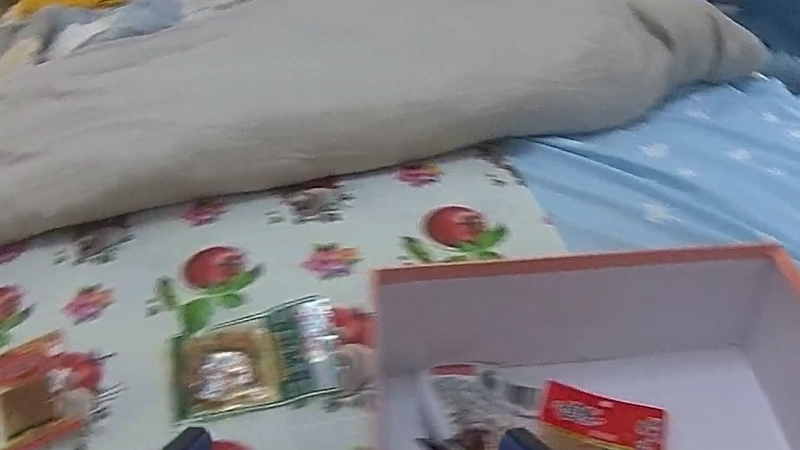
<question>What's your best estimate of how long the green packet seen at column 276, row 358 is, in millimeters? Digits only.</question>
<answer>150</answer>
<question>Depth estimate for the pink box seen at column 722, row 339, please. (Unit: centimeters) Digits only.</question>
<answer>50.1</answer>
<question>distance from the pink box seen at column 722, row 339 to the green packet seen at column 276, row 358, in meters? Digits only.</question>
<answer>0.400</answer>
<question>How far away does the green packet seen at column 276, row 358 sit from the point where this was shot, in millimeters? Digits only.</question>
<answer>559</answer>
